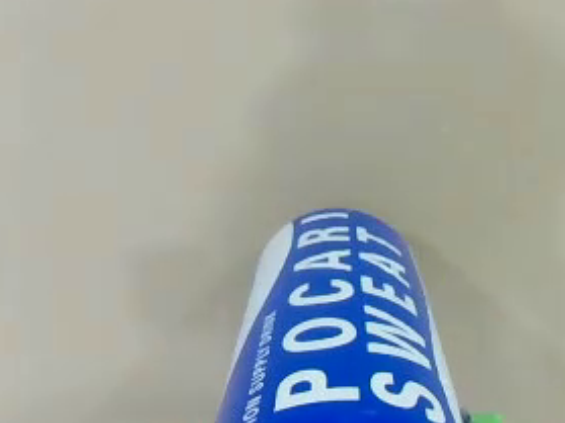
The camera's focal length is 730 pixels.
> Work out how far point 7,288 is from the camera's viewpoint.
10.0 inches.
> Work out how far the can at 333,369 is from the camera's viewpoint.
4.9 inches.
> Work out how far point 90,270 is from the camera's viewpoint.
9.9 inches.
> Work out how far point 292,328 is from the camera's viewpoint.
5.6 inches.
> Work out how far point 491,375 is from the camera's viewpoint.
10.0 inches.
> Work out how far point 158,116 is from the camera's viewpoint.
9.4 inches.
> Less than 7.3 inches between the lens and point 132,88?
No.
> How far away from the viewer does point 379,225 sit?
8.4 inches.
